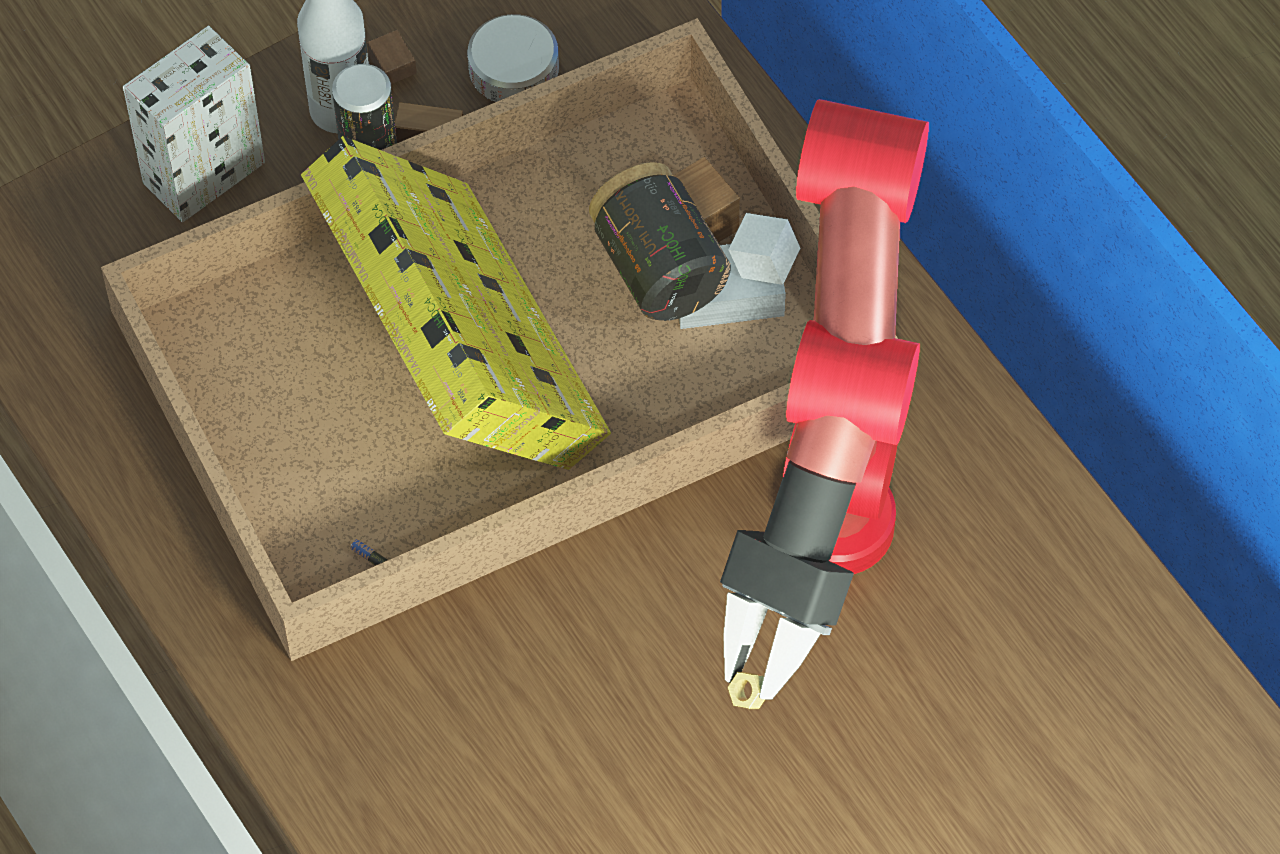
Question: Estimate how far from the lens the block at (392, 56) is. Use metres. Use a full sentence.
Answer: The z-distance from the camera to the block at (392, 56) is 3.83 metres.

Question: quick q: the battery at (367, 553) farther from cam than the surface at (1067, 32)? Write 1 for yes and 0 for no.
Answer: 0

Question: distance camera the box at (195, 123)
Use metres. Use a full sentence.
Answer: The camera sees the box at (195, 123) at a depth of 3.66 metres.

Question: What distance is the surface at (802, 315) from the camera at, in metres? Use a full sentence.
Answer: The depth at the surface at (802, 315) is 3.71 metres.

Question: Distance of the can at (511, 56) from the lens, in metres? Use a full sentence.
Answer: Looking through the camera, the can at (511, 56) is about 3.81 metres away.

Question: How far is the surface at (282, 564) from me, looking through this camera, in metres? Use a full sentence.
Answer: The depth of the surface at (282, 564) is 3.58 metres.

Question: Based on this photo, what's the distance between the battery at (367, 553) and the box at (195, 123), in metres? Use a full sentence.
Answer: The battery at (367, 553) and the box at (195, 123) sit about 0.42 metres from each other.

